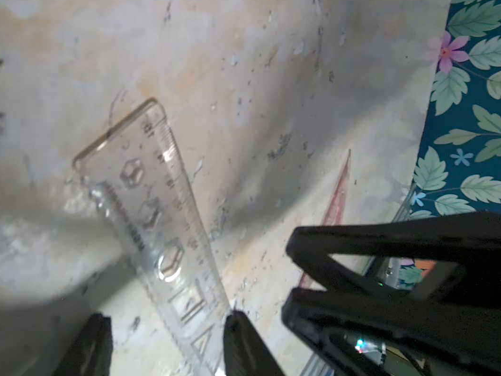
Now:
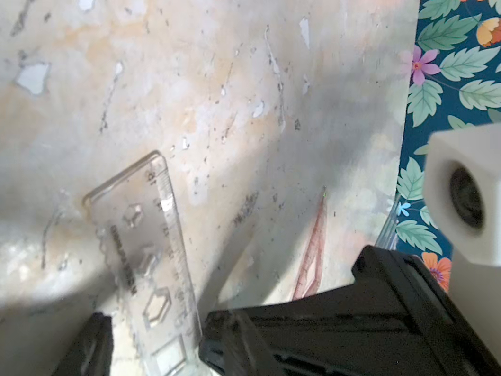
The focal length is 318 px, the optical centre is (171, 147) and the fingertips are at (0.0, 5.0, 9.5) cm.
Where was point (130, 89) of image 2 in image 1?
out of view
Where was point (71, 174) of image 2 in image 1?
[137, 56]
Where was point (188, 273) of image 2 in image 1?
[224, 193]
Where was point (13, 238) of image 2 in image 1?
[86, 102]
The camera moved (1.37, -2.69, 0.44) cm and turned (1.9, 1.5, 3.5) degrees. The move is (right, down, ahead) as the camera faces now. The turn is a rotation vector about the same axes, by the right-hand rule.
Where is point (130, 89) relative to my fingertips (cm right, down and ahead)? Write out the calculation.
Match in image 1: out of view, so can't triangulate
Estimated depth ≈ 9.5 cm
Right of the camera = (x − centre x) × depth / focal length = (130 − 171) × 9.5 / 318 = -1.2 cm
Down from the camera = (y − centre y) × depth / focal length = (89 − 147) × 9.5 / 318 = -1.7 cm
Offset = (right, down, depth) − fingertips = (-1.2, -1.7, 9.5) − (0.0, 5.0, 9.5) = (-1.2, -6.7, 0.0) cm
Between the fingers? no
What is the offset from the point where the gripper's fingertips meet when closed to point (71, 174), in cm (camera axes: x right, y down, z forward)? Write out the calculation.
Match in image 1: (137, 56)
Lens distortion: small
With the camera's turn undone = (137, 56) rotated by (-1.9, -1.5, -3.5) degrees = (124, 69)
Disparity in y = 69 − 174 = -105 px
Pixels from centre = 69 − 147 = -78 px
Depth = (focal length × move down − pixels from centre × move ahead) / disparity = (318 × (-2.69) − (-78) × 0.44) / (-105) = (-855.42 − (-34.32)) / (-105) = -821.1 / (-105) = 7.8 cm
Right of the camera = (x − centre x) × depth / focal length = (71 − 171) × 7.8 / 318 = -2.5 cm
Down from the camera = (y − centre y) × depth / focal length = (174 − 147) × 7.8 / 318 = 0.7 cm
Offset = (right, down, depth) − fingertips = (-2.5, 0.7, 7.8) − (0.0, 5.0, 9.5) = (-2.5, -4.3, -1.7) cm
Between the fingers? no
